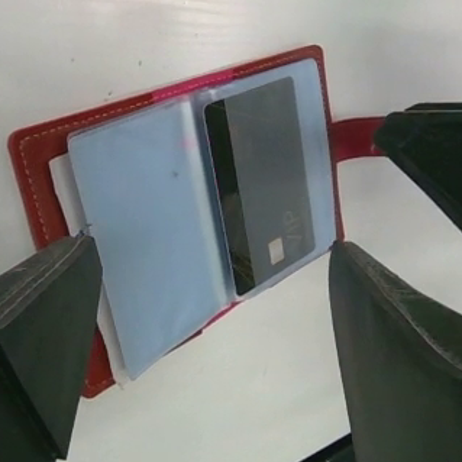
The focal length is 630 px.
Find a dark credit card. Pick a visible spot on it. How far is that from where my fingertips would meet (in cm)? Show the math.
Where the fingertips would meet: pixel (211, 251), depth ≈ 14.9 cm
Dark credit card: pixel (255, 116), depth ≈ 27.0 cm
Forward = object depth − fingertip depth = 27.0 − 14.9 = 12.1 cm
Right of the fingertips ≈ 1.5 cm
Down from the fingertips ≈ -4.4 cm
Straight-line distance = √(forward² + right² + down²) = √(12.1² + 1.5² + (-4.4)²) = 13.0 cm
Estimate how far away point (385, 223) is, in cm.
36.6
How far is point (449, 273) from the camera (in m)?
0.430
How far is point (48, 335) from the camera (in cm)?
11.2
